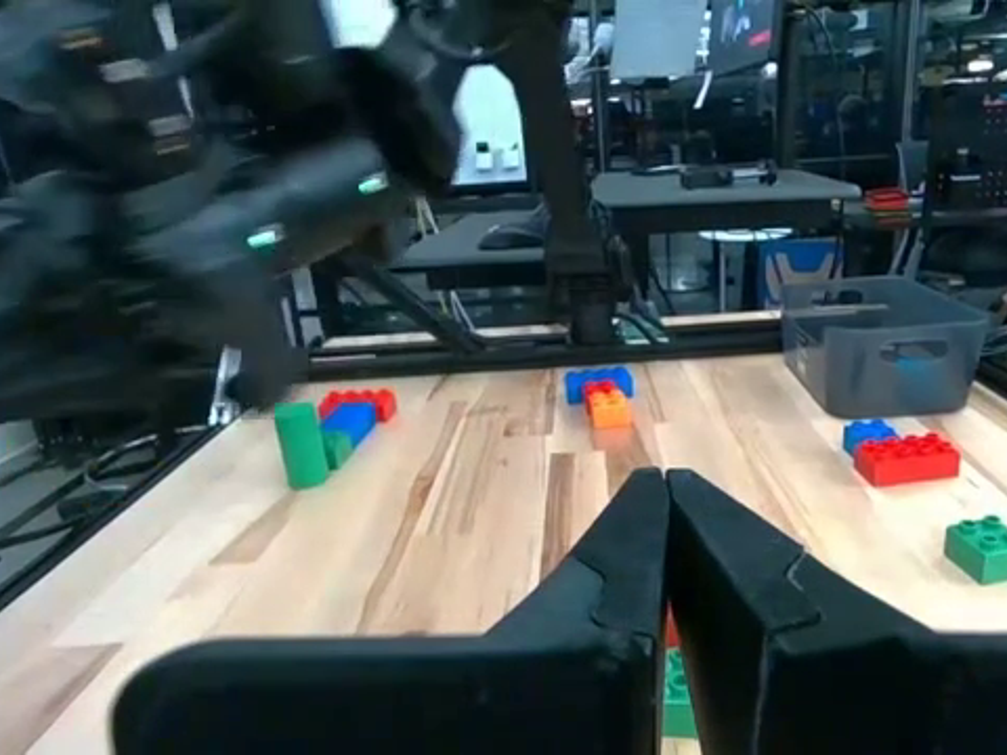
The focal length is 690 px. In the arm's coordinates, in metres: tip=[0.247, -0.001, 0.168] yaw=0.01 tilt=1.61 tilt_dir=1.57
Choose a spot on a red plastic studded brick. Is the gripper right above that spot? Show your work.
Red plastic studded brick: pixel (917, 458)
Spot straight below the gripper: below the image
Error right in the image: about 0.201 m
Error up in the image: about 0.336 m
Image right, in the arm's axes = (cos(yaw), sin(yaw)) = (cos(0.01), sin(0.01)) = (1.000, 0.010)
Image up, in the arm's axes = (-sin(yaw), cos(yaw)) = (-0.010, 1.000)
Move = error right * image right + error up * image up = 0.201 * (1.000, 0.010) + 0.336 * (-0.010, 1.000) = (0.198, 0.338) m
New position = tip + move = (0.247, -0.001) + (0.198, 0.338) = (0.445, 0.337) m
Distance to move = sqrt(0.198^2 + 0.338^2) = 0.392 m
Lined up (within 0.02 m)? 0.392 >= 0.02, so no
